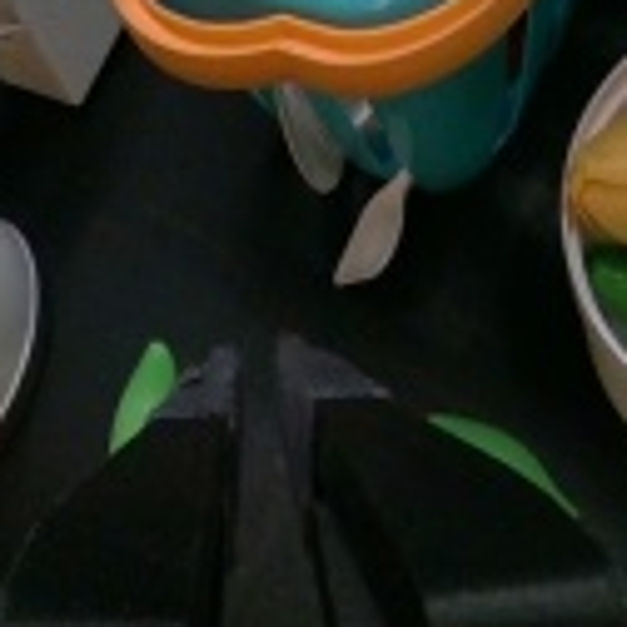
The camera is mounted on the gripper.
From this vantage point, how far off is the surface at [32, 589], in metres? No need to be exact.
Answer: 0.07 metres
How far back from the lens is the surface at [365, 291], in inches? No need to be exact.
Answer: 12 inches
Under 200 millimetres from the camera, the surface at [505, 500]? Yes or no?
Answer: Yes
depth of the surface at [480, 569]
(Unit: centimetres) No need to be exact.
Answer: 8 centimetres
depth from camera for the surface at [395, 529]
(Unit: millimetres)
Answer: 85 millimetres
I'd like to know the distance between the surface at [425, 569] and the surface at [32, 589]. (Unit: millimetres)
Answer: 38 millimetres
